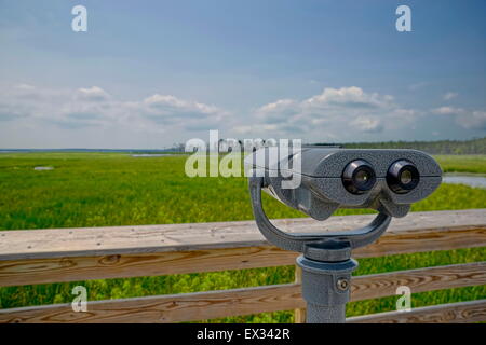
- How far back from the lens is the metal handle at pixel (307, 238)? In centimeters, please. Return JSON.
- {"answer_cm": 79.7}
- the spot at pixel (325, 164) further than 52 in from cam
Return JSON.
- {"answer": false}
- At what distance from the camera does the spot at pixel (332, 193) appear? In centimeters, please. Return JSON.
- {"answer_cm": 67.6}
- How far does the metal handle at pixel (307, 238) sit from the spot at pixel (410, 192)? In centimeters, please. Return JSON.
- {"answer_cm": 18.0}
